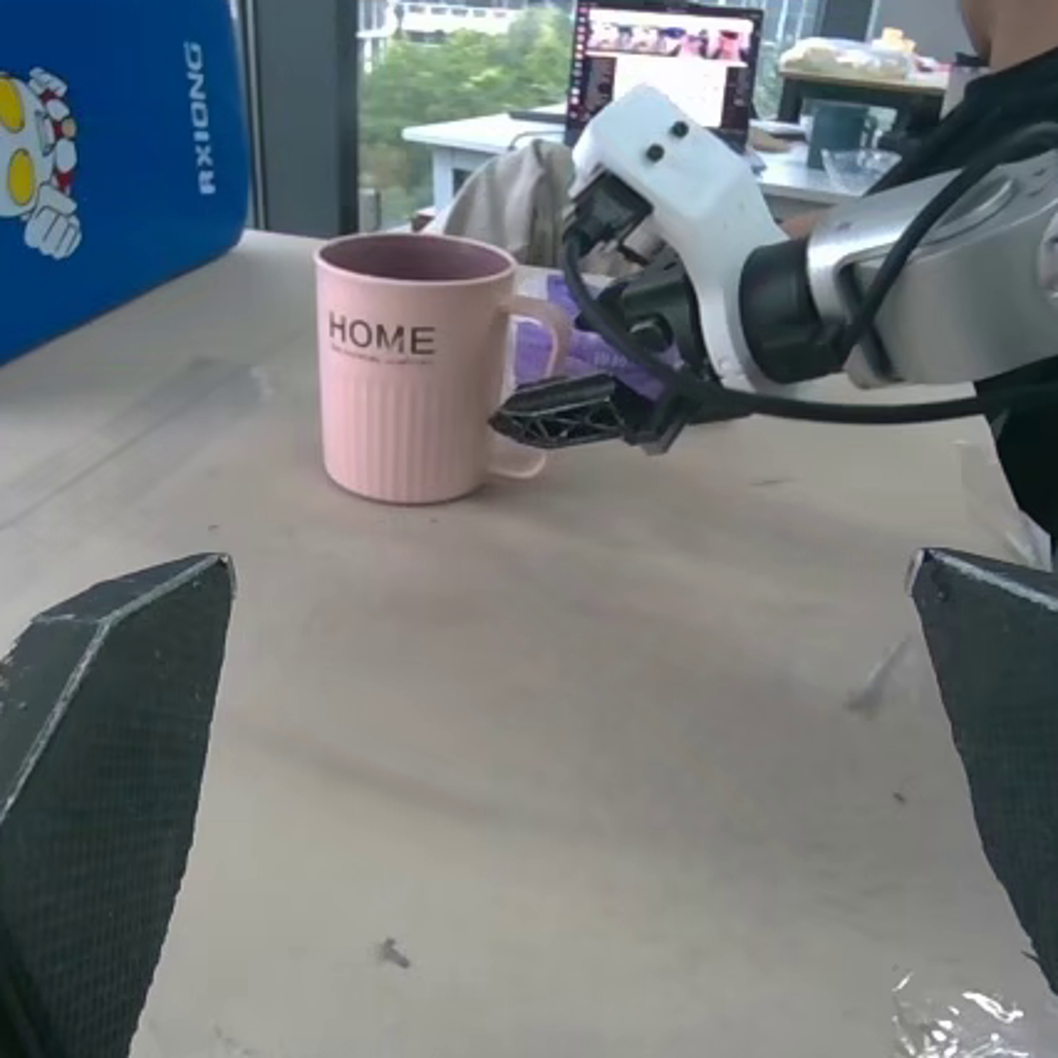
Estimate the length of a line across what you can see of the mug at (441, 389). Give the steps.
Physical size ~ 10.5 cm
Edges: (441, 236), (441, 501)
Size in pixels = 501 - 236 = 265 px
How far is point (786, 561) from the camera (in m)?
0.369
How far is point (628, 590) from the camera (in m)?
0.346
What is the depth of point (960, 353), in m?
0.284
